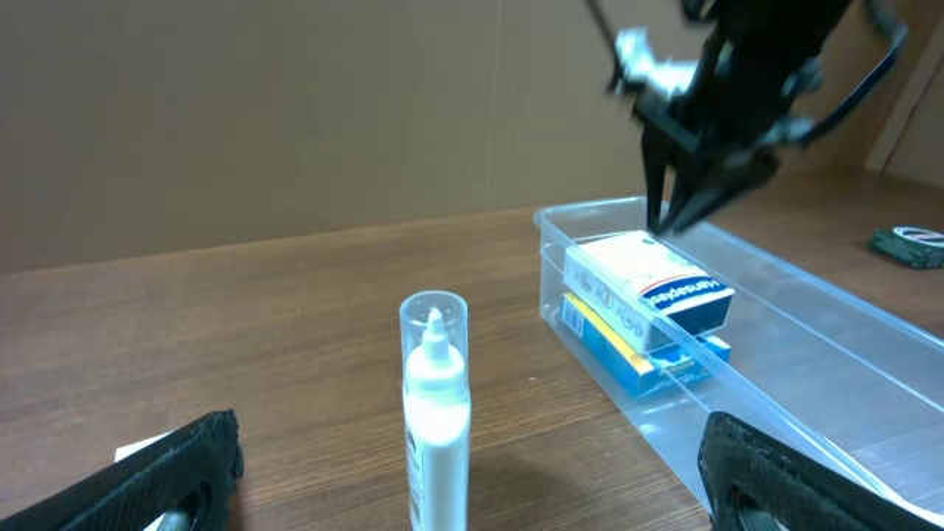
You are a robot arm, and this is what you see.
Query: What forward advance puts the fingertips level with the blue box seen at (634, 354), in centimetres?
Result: 19.1
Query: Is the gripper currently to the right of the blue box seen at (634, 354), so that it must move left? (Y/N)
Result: N
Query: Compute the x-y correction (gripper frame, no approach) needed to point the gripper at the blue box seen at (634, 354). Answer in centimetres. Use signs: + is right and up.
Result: [10.8, -12.1]
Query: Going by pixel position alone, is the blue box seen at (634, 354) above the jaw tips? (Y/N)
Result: Y
